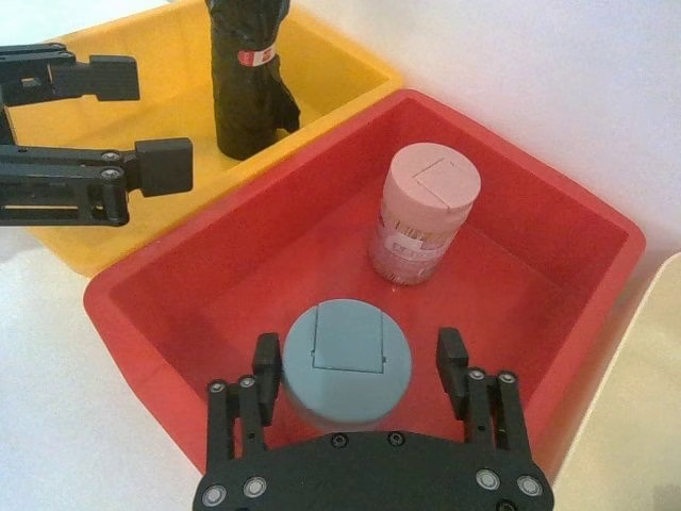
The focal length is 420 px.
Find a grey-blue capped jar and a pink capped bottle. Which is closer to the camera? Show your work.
Grey-blue capped jar: pixel (346, 362), depth ≈ 15.6 cm
Pink capped bottle: pixel (422, 212), depth ≈ 21.5 cm
Comparison: 15.6 < 21.5
Closer: grey-blue capped jar
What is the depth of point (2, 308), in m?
0.240
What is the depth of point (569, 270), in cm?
27.3
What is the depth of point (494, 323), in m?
0.266
